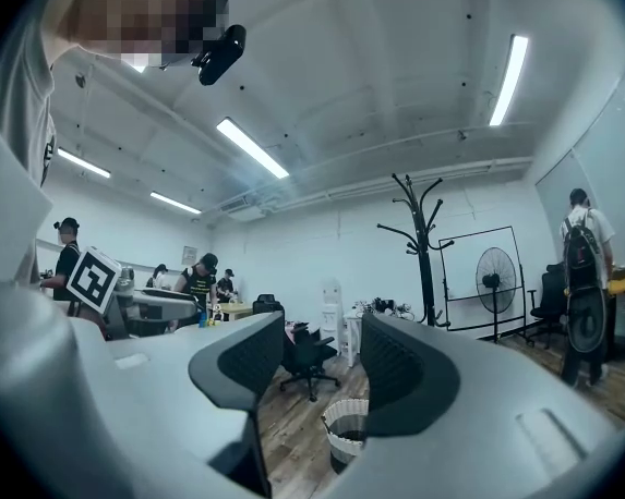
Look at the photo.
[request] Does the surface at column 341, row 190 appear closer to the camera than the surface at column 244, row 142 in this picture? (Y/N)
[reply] N
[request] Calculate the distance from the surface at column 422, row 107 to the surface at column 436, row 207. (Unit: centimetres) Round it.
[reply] ~272 cm
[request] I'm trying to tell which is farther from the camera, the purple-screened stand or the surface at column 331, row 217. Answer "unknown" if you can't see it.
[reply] unknown
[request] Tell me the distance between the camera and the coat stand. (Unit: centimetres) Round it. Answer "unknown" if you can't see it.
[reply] ~64 cm
